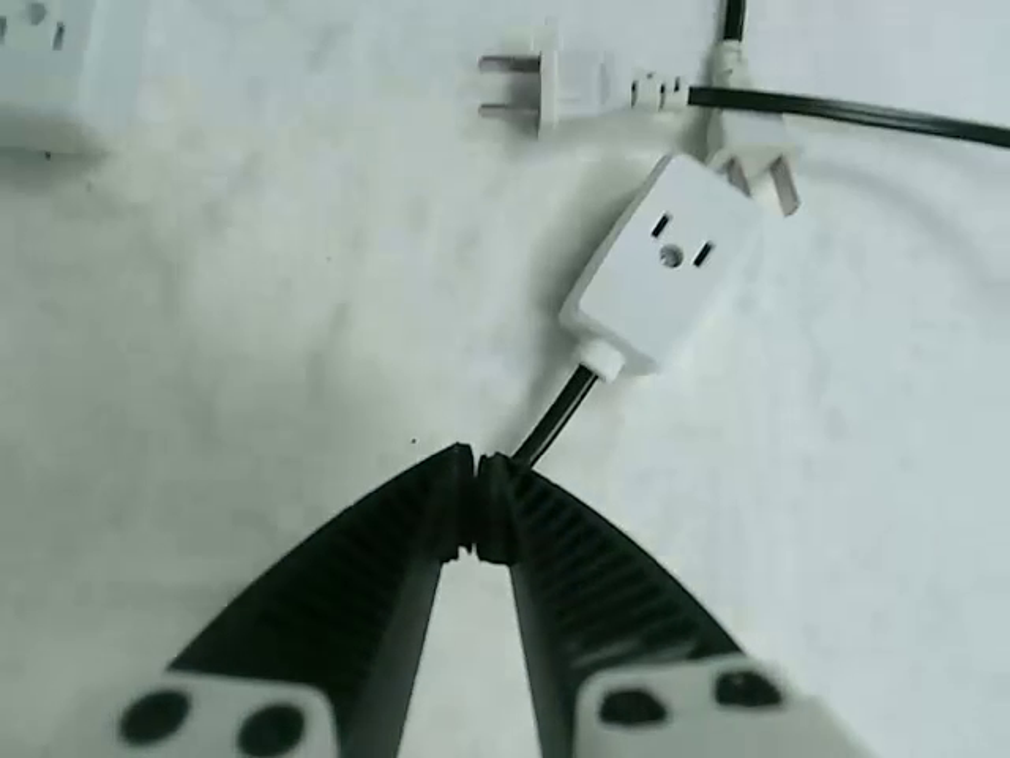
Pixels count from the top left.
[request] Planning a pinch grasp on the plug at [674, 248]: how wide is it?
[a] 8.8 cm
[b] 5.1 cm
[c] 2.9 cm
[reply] [c] 2.9 cm
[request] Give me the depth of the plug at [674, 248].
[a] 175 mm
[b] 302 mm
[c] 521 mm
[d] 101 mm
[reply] [a] 175 mm
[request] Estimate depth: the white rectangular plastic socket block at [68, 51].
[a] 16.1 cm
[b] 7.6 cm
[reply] [a] 16.1 cm
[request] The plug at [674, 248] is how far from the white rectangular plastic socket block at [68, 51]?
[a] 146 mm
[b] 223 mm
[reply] [a] 146 mm
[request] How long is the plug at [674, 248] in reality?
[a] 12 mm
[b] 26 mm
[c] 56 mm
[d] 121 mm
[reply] [c] 56 mm
